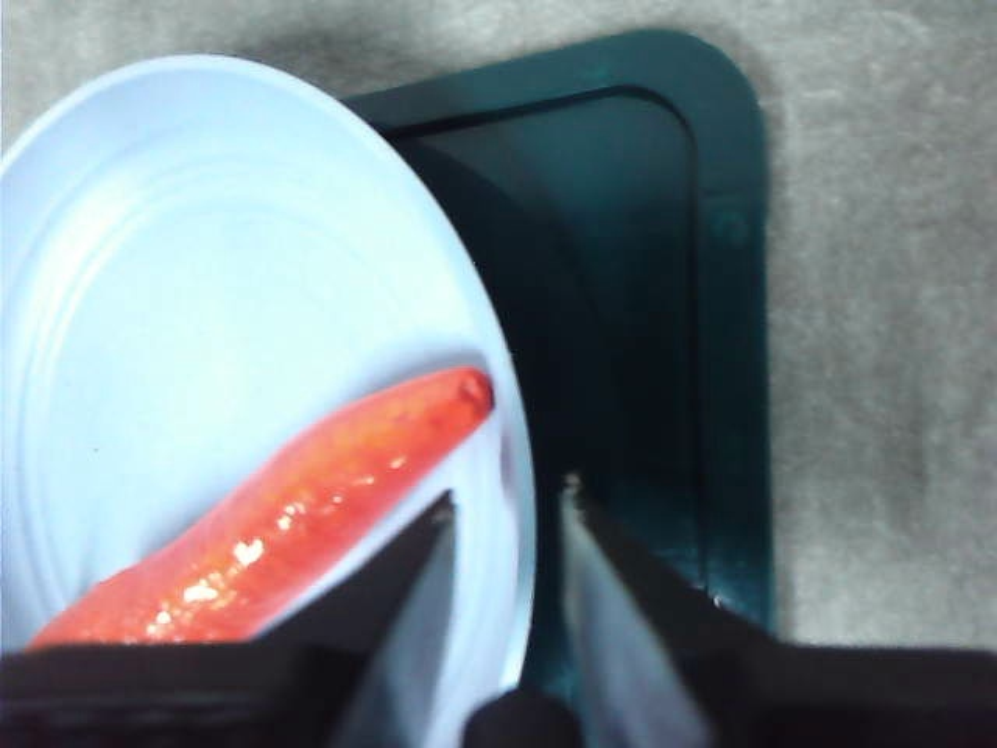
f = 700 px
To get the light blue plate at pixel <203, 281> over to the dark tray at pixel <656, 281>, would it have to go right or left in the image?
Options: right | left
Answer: right
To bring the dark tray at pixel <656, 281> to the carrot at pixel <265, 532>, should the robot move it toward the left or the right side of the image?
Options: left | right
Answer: left
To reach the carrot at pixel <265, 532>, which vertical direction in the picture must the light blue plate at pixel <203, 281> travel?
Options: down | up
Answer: down
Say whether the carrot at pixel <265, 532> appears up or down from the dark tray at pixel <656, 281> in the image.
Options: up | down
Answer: down
